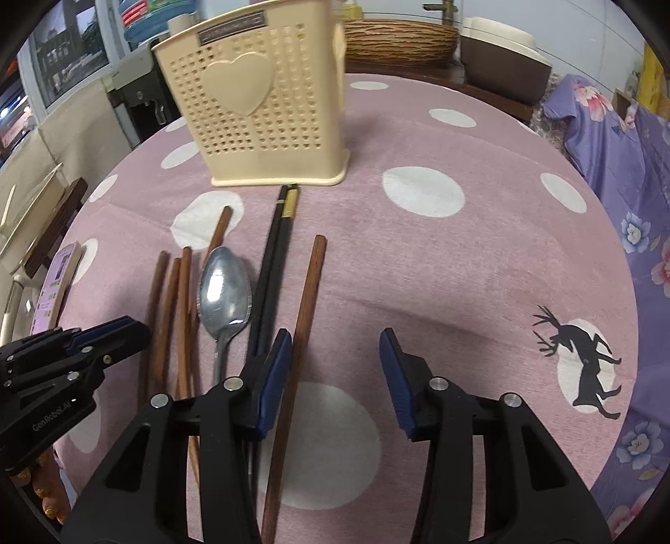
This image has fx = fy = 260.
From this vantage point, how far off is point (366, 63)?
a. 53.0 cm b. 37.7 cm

a

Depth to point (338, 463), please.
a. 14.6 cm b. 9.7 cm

b

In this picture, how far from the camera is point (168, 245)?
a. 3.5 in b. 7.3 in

b

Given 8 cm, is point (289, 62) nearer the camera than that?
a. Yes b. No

b

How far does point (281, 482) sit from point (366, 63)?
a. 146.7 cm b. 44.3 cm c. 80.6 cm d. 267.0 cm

c

